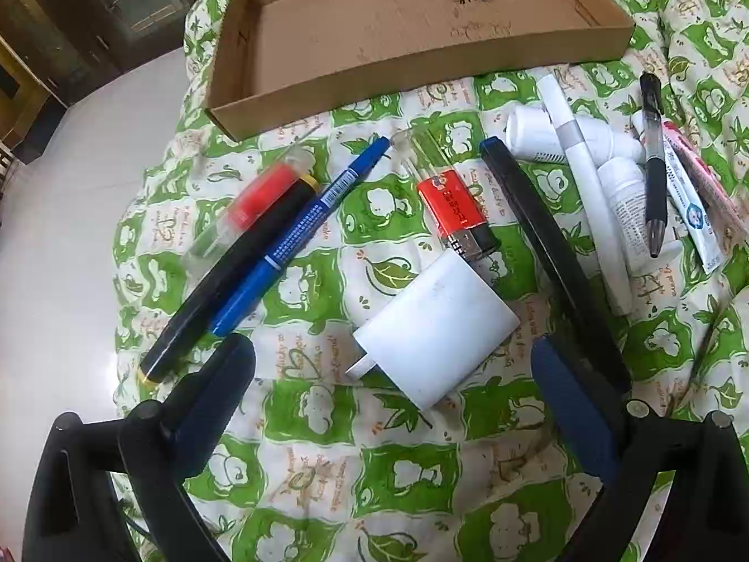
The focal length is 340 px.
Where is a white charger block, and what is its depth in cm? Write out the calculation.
Pixel: (447, 321)
Opposite edges: (387, 375), (487, 284)
Apparent span = √((487 - 387)² + (375 - 284)²) = 135 px
Real span ≈ 5.6 cm
Distance = focal length · real span / apparent span = 340 · 5.6 / 135 = 14.1 cm
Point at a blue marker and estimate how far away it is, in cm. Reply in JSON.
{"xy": [268, 270], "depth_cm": 16.8}
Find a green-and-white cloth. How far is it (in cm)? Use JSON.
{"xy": [330, 487], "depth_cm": 12.3}
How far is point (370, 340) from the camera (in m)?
0.14
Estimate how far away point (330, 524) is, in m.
0.12
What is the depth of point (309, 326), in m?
0.15
